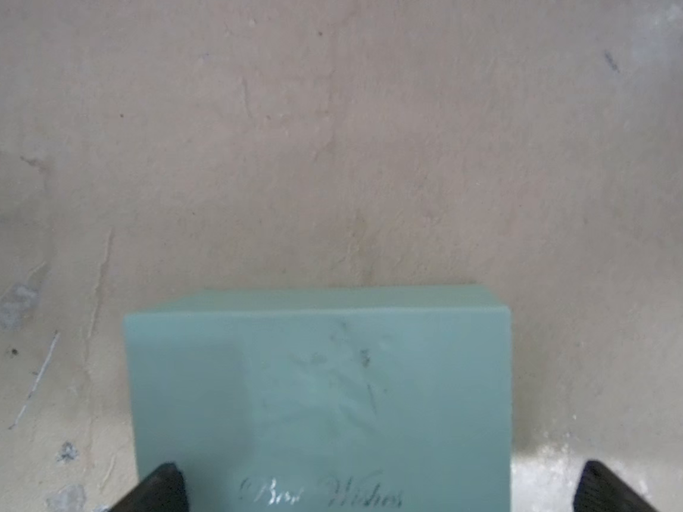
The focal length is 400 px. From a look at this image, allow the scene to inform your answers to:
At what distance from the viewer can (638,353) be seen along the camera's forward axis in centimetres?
11.6

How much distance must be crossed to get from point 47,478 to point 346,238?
138 millimetres

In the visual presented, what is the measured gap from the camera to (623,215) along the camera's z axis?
0.376 feet

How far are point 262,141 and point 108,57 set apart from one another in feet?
0.189

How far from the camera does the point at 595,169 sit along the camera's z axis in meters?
0.115

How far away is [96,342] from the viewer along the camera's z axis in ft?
0.486

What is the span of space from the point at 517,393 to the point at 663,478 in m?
0.053

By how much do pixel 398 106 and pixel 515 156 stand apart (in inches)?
1.54

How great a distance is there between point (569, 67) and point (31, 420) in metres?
0.214

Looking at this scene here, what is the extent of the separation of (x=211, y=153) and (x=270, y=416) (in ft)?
0.274

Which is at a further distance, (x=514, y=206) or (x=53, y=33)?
(x=53, y=33)

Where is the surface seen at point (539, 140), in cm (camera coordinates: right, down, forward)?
(6.1, -3.3, 11.8)

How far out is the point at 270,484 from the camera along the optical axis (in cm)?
9.1

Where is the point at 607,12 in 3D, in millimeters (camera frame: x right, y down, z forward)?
(79, -67, 113)

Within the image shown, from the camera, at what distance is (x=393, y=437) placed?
86 mm

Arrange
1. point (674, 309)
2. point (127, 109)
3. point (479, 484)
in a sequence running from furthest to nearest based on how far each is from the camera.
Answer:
point (127, 109), point (674, 309), point (479, 484)

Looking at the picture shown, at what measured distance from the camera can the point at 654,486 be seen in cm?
11.7

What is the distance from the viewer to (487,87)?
0.393 ft

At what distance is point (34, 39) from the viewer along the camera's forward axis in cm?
14.5

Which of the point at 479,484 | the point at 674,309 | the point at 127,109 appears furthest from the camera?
the point at 127,109

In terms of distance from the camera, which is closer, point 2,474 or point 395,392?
point 395,392

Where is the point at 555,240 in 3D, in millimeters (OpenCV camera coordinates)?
(67, -4, 119)

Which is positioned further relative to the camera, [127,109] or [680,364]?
[127,109]
